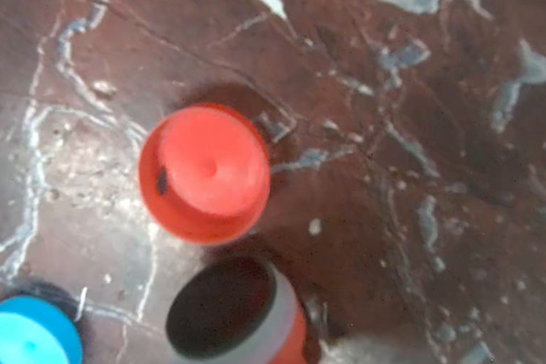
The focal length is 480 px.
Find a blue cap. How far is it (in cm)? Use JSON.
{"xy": [24, 347], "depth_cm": 11.8}
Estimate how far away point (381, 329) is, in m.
0.107
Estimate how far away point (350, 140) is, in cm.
9.8
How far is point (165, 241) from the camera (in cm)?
10.8
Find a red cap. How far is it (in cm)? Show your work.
Pixel: (205, 162)
Edge pixels: (204, 104), (204, 243)
Size in the image = 243 − 104 = 139 px
Physical size ≈ 2.7 cm
Depth = focal length × physical size ÷ size in the image = 480 × 2.7 ÷ 139 = 9.3 cm
